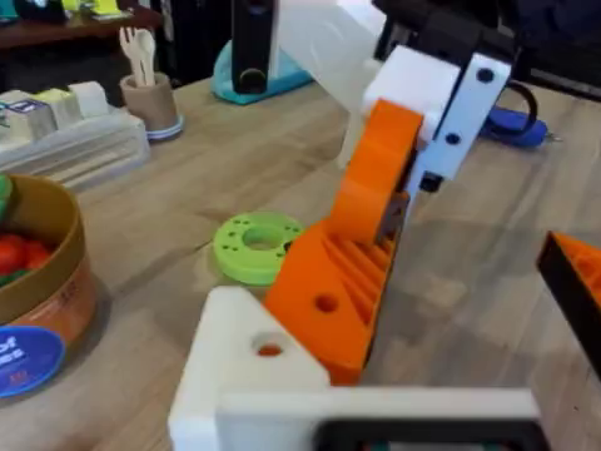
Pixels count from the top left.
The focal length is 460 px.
How far does the holder at [232, 252] lie from the point of view of this shot?

16.0 in

Which is closer to the camera if you compare pixel [381, 108] and pixel [168, 103]?

pixel [381, 108]

How far does pixel [79, 65] sit from pixel [134, 316]?

110.7 in

Calculate the distance from pixel [381, 108] to the holder at [232, 252].

10.2 in

Is the gap between the camera and pixel [159, 316] smaller than 30 in? Reply YES or NO.

YES

Quick one: pixel [79, 65] nearer the lens than pixel [143, 38]? Reply YES or NO.

NO

Estimate the camera's range to pixel [134, 316].

14.6 in

How long would a straight line from pixel [168, 103] to pixel [143, 38] be?

3.4 in

